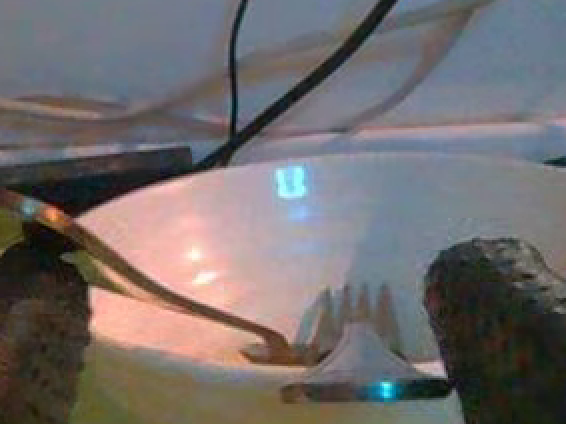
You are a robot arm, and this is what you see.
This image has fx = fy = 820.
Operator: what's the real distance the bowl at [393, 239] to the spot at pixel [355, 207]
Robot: approx 17 mm
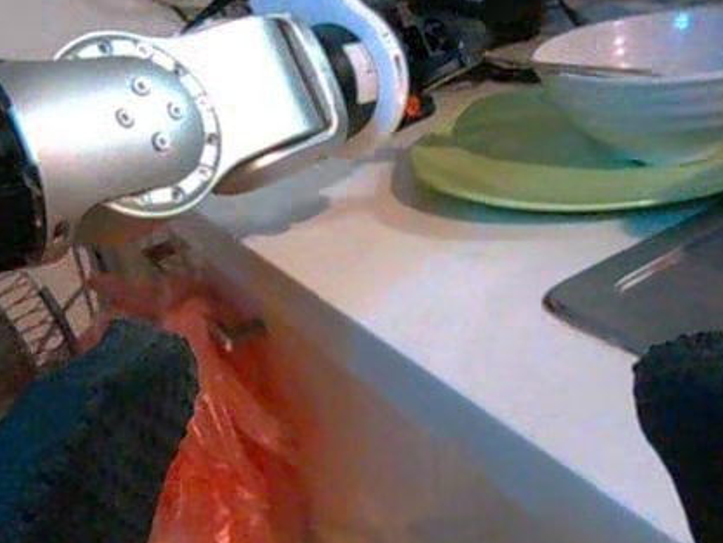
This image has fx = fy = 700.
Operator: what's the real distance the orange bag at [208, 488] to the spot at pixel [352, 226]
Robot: approx 196 mm
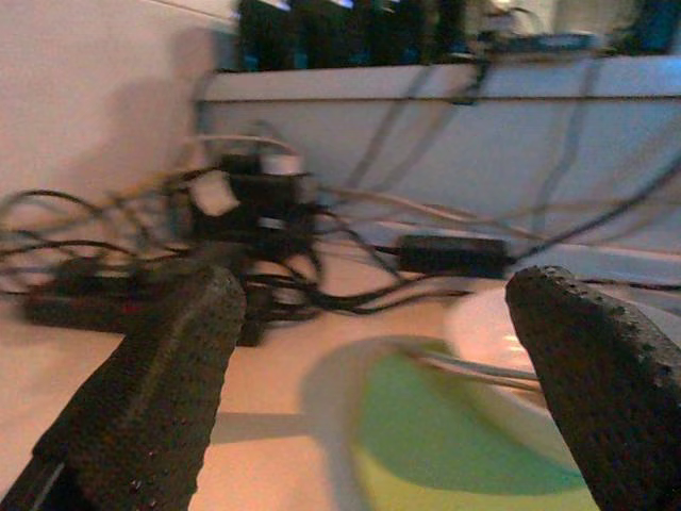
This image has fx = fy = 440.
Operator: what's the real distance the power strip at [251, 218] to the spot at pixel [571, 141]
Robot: approx 371 mm
